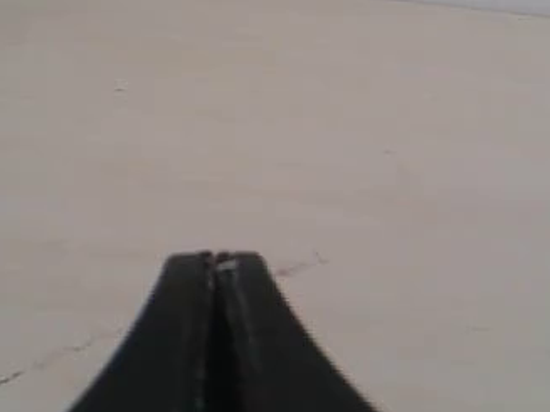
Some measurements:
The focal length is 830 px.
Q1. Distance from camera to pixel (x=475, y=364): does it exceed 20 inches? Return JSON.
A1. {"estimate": false}

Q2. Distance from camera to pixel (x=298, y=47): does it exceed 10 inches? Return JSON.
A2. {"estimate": true}

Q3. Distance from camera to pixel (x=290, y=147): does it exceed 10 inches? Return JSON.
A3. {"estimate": true}

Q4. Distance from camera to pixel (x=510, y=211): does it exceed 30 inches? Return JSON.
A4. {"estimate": false}

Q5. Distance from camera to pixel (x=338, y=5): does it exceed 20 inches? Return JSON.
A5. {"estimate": true}

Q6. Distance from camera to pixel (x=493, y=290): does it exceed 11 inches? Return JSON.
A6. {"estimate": true}

